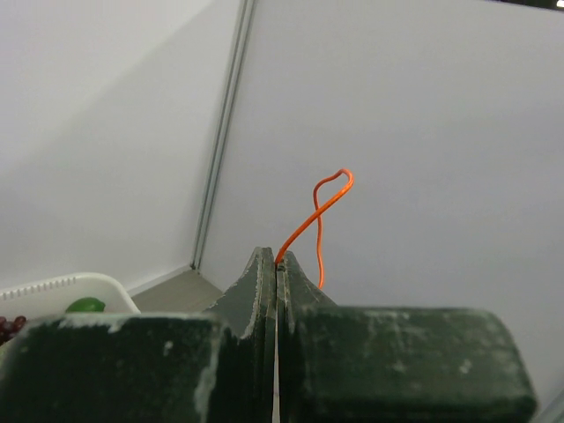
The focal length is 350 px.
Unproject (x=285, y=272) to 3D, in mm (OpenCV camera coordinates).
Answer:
(1, 19, 108)

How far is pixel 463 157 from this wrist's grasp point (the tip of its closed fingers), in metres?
0.683

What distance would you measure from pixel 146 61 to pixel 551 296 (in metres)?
0.961

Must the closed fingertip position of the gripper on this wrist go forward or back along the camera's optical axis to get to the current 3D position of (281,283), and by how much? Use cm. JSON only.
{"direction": "back", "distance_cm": 5.0}

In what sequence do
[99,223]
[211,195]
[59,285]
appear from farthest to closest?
[211,195] → [99,223] → [59,285]

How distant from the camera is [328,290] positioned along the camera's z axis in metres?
0.947

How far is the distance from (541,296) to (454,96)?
1.423ft

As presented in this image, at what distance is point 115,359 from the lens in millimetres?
31

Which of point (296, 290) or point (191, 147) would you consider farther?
point (191, 147)

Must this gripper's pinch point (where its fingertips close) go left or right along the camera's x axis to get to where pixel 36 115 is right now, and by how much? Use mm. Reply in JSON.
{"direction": "left", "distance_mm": 445}

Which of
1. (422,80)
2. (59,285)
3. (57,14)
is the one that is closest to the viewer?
(57,14)

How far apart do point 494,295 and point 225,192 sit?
76.5cm

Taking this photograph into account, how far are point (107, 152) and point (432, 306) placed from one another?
82.1 cm

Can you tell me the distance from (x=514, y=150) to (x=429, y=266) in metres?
0.295

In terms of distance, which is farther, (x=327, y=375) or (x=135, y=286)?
(x=135, y=286)

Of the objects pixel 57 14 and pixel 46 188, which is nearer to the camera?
pixel 57 14

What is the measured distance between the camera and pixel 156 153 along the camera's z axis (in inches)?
34.79

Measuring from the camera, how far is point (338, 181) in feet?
2.837

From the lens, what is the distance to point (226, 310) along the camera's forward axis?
7.9 cm

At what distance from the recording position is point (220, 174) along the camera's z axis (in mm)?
1082

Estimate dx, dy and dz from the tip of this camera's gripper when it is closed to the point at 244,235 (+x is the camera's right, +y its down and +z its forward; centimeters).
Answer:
(-11.6, 5.1, 92.8)

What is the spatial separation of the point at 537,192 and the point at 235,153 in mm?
745

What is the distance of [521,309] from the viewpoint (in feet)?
2.297

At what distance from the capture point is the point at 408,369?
0.102 ft

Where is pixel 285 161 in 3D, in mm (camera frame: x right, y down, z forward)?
(8, -140, 942)

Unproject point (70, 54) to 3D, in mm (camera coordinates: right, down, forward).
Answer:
(-386, -289, 621)

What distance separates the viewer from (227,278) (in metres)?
1.155
